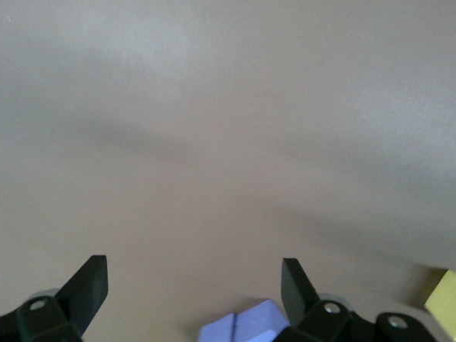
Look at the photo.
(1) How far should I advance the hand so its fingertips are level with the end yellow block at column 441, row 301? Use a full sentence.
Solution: Depth-wise, along the approach, the end yellow block at column 441, row 301 lies in front of the fingers by 7.4in.
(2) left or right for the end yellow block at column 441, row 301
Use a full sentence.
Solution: The lateral correction needed for the end yellow block at column 441, row 301 is to the right.
